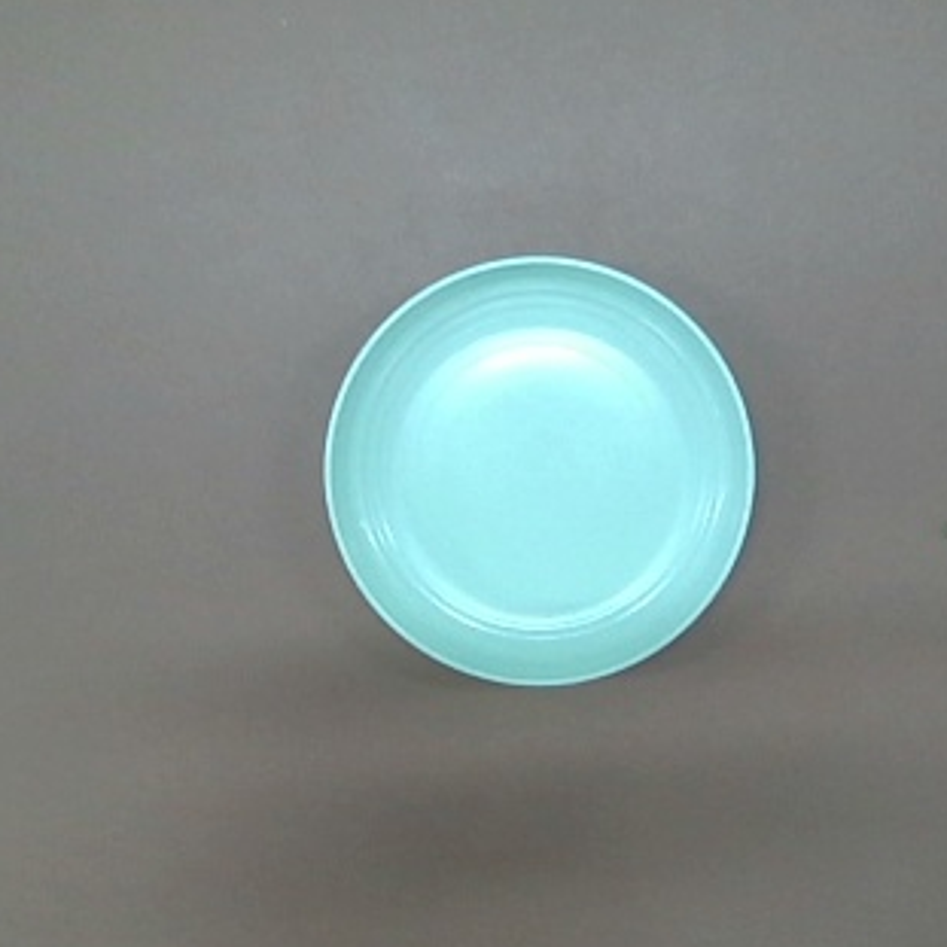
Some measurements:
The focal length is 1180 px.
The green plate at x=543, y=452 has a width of 19.6 centimeters.
